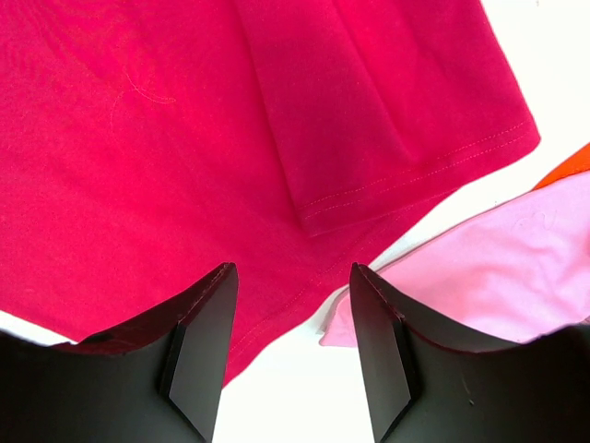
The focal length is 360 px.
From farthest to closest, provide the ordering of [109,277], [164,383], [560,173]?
[560,173], [109,277], [164,383]

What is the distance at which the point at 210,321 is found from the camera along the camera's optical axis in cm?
10.6

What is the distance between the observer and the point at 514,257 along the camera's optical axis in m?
0.267

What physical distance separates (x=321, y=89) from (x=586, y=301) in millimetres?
262

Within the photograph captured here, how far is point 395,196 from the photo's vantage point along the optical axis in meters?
0.226

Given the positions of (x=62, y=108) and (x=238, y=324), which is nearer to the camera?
(x=62, y=108)

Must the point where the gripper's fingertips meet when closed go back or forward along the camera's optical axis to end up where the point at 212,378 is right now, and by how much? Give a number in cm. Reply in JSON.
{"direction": "back", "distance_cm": 4.2}

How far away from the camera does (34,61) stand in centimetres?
16.2

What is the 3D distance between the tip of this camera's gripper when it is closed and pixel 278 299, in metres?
0.116

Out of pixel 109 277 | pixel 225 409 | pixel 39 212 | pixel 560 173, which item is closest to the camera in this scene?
pixel 39 212

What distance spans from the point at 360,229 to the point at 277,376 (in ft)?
0.496

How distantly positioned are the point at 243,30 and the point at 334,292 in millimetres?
179

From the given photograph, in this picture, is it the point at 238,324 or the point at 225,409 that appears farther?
the point at 225,409

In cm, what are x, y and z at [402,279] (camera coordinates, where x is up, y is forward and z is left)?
(-4.4, 26.8, -8.2)

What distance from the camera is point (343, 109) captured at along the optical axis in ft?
0.659

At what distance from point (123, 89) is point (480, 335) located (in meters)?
0.179

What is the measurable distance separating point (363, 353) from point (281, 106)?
13.0 centimetres

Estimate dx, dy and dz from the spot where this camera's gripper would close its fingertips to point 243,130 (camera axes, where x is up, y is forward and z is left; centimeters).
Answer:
(6.9, 4.8, 2.6)

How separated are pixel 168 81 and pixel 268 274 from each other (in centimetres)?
13.4

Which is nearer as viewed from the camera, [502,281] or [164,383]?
[164,383]

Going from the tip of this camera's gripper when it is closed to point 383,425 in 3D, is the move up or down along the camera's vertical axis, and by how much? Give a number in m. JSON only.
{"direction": "down", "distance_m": 0.032}

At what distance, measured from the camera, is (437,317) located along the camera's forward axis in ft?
0.289

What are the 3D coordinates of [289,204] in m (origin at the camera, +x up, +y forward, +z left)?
(0.010, 0.225, 0.002)

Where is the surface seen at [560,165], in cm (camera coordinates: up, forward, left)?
(3.8, 25.3, -18.9)

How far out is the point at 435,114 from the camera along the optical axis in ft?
0.696

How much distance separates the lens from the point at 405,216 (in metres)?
0.245

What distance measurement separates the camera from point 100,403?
54 millimetres
